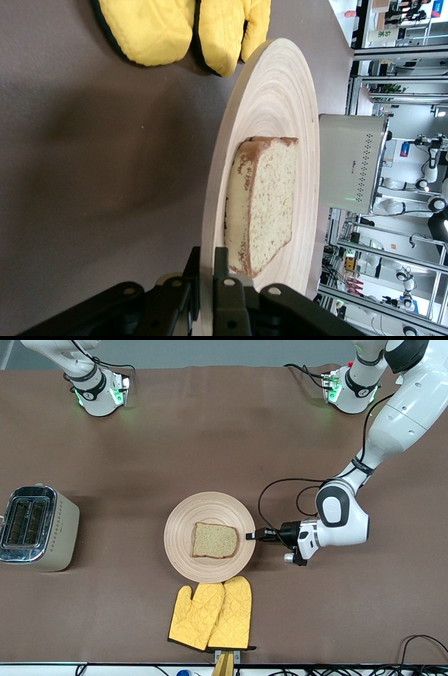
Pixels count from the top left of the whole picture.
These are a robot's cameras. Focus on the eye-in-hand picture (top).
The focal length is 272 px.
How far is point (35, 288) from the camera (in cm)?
16.0
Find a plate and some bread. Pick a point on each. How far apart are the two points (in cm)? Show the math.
Plate: pixel (272, 91), depth ≈ 21.9 cm
Bread: pixel (269, 203), depth ≈ 19.7 cm
Difference across the image ≈ 8.8 cm
Depth difference = 21.9 − 19.7 = 2.2 cm
Distance = √(difference across the image² + depth difference²) = √(8.8² + 2.2²) = 9.1 cm
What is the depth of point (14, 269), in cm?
14.9
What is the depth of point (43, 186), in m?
0.155
